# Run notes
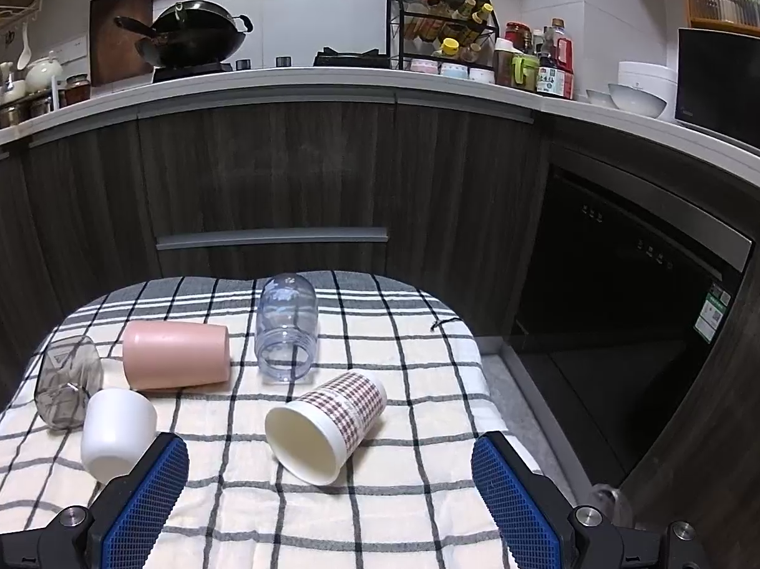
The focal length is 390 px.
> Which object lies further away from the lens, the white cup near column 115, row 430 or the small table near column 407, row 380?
the small table
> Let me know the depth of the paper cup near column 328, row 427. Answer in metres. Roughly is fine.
approx. 0.27 m
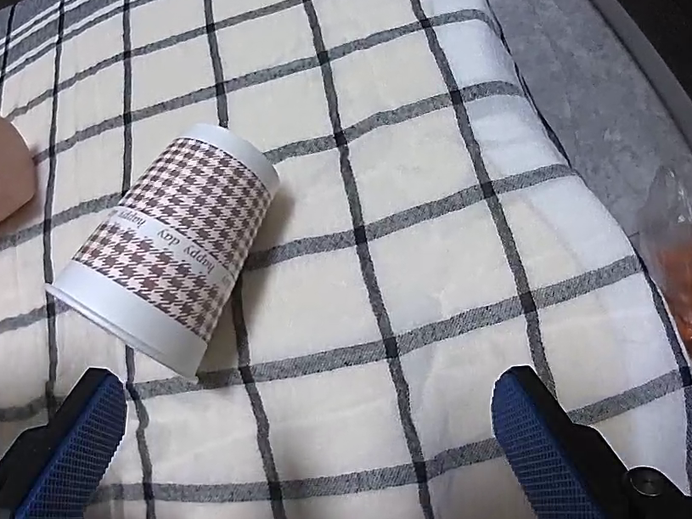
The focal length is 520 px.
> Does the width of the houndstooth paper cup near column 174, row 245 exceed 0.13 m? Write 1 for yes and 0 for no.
0
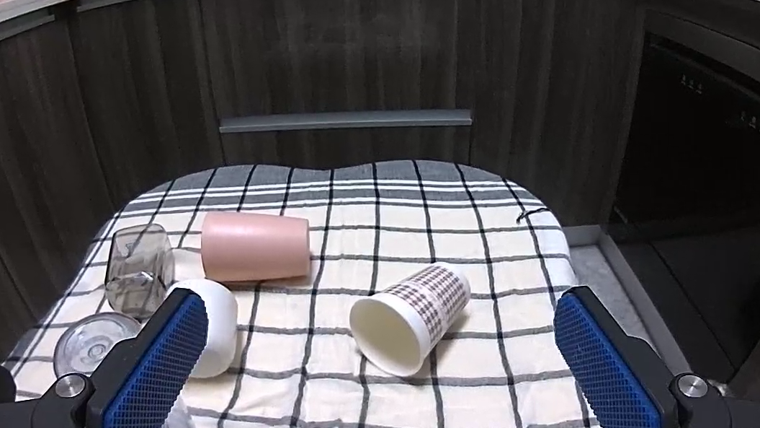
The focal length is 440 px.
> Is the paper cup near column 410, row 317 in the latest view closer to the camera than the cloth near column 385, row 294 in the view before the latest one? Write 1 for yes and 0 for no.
0
